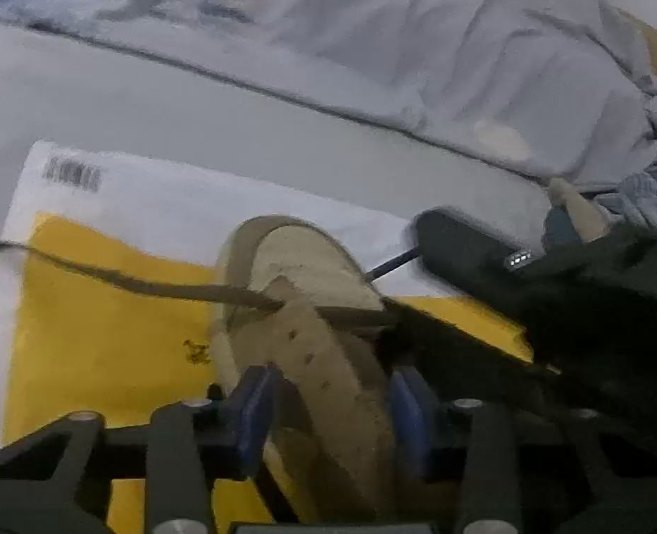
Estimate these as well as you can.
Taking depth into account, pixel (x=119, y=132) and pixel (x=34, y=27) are 203 millimeters apart.
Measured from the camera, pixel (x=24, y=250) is 204 millimeters away.
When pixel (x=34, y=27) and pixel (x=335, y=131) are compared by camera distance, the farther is pixel (x=335, y=131).
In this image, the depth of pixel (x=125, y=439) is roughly 91 millimeters.
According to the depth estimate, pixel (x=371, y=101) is 647 millimeters from the camera.
